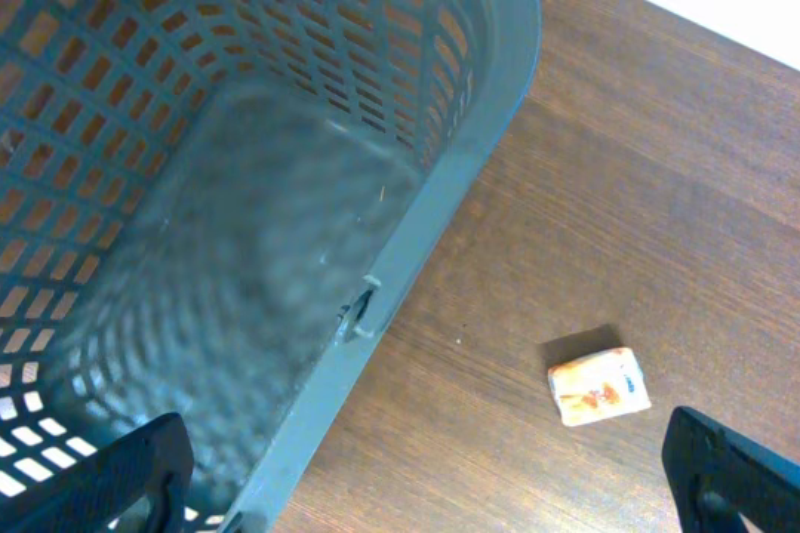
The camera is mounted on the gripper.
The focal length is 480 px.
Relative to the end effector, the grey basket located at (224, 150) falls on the left.
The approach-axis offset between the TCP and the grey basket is 15 inches.
